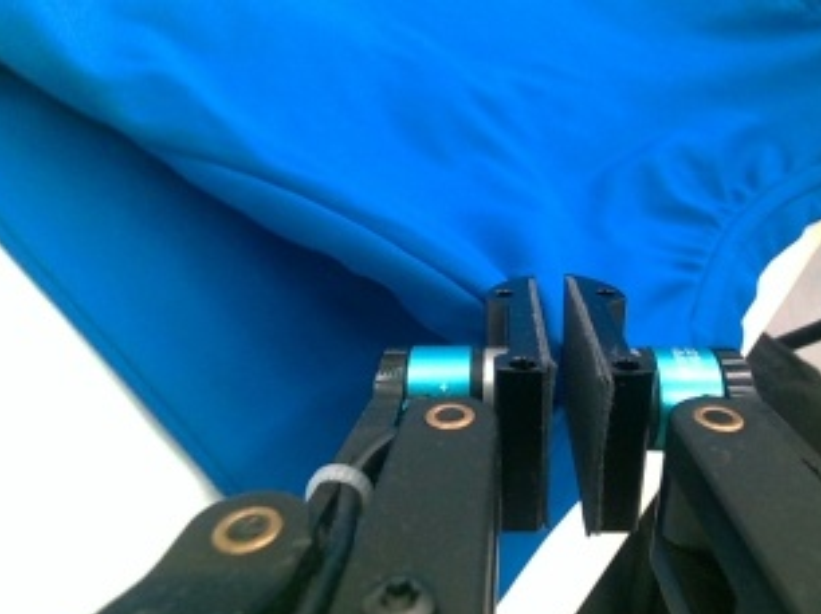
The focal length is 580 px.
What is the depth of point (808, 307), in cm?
125.3
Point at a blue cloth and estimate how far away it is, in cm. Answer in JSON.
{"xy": [264, 175], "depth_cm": 13.8}
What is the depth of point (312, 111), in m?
0.173
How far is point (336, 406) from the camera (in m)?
0.143
